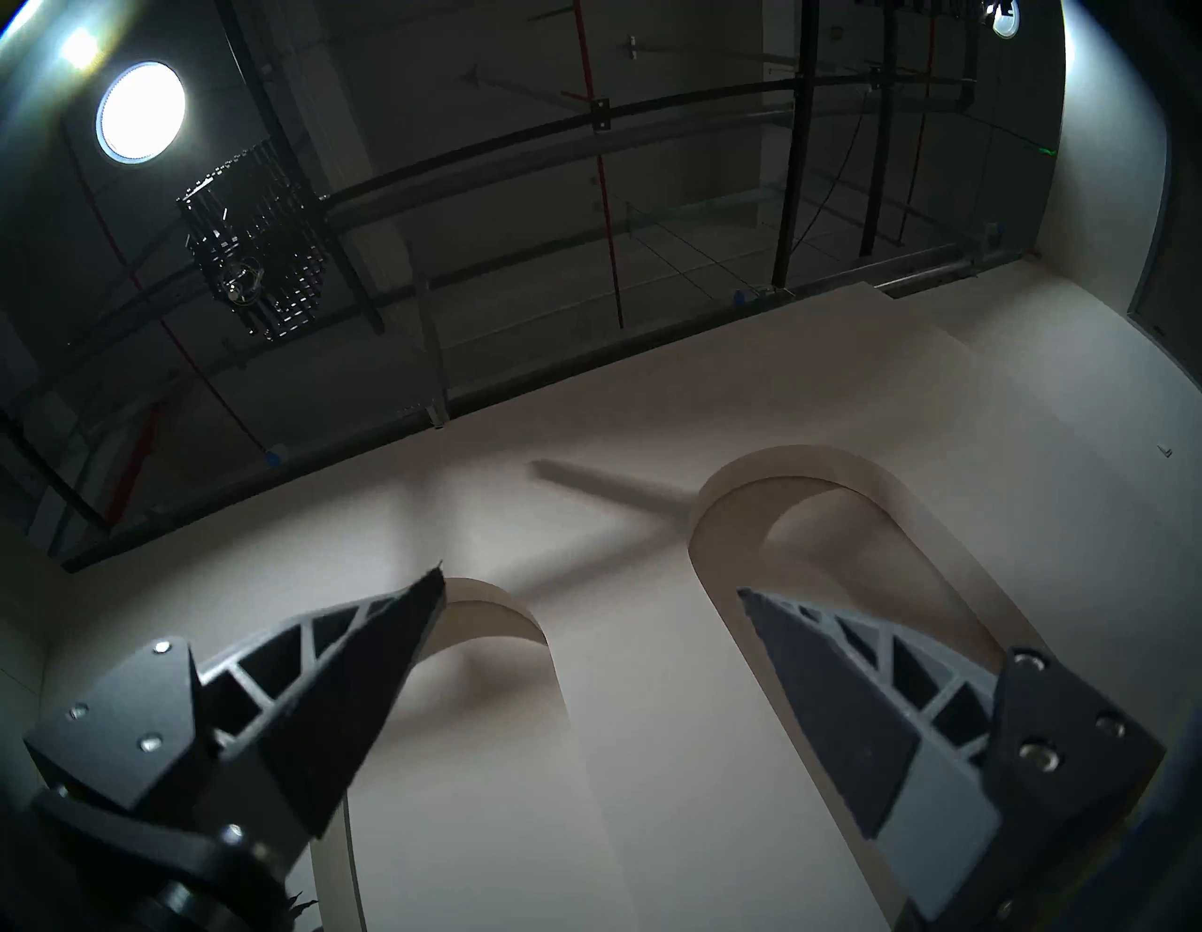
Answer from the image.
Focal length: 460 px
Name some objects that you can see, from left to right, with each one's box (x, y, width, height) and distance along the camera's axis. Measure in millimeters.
1. black chandelier: [177, 140, 149, 200]; 684 mm
2. black metal pipe: [407, 242, 42, 185]; 2440 mm
3. black metal pipe: [771, 0, 48, 288]; 1381 mm
4. black metal pipe: [859, 0, 39, 257]; 1454 mm

